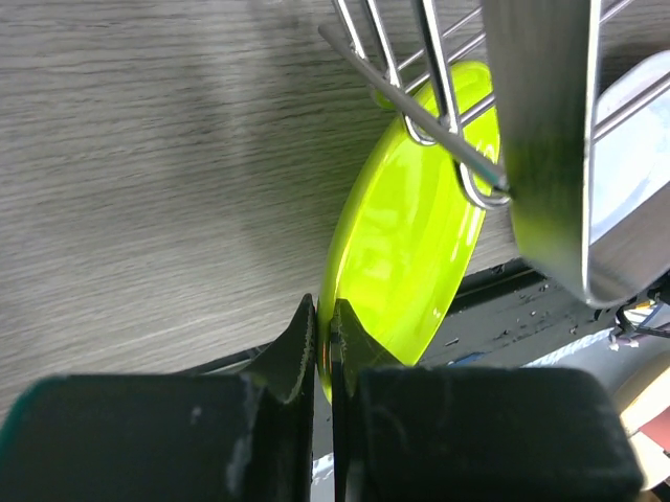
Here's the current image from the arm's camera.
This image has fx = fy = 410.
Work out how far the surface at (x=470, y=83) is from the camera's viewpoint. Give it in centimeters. It's about 15.0 cm away.
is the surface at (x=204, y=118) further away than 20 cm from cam no
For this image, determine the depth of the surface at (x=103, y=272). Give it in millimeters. Estimated at 160 mm.
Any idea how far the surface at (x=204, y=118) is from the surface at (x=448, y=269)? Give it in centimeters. 14.4 cm
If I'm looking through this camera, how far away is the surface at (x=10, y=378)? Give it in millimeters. That's 166 mm.
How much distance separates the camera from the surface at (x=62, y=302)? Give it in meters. The camera is 0.159 m from the surface at (x=62, y=302).
